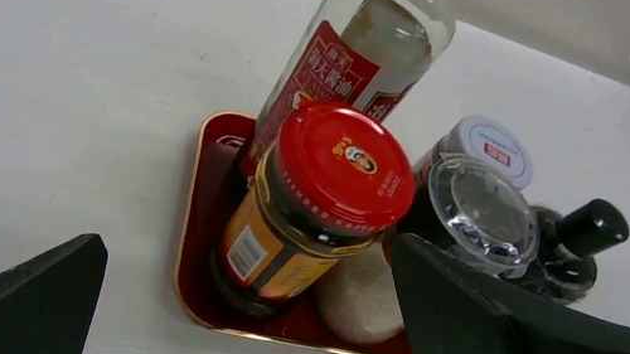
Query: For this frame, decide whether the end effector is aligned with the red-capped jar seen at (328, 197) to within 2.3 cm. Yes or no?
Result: no
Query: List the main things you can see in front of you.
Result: Red-lidded jar, bottle with red label, white-capped container, clear-lidded container, black-capped bottle, pale rounded object, red tray
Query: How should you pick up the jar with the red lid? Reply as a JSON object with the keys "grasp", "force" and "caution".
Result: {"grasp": "close the jaws around the sides of the jar body and lift straight up", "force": "firm but gentle, since it looks like glass", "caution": "avoid knocking the bottle and other containers close by"}
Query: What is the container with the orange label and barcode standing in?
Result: A dark red tray
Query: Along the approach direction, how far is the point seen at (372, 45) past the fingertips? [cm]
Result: Only counting the approach direction, the point seen at (372, 45) is forward of the fingertip plane by 10.8 cm.
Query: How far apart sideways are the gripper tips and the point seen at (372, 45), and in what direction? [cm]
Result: The TCP must translate sideways to align with the point seen at (372, 45), by 5.4 cm right.
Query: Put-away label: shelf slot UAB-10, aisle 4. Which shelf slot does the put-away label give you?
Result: The label gives shelf slot UAB-10.
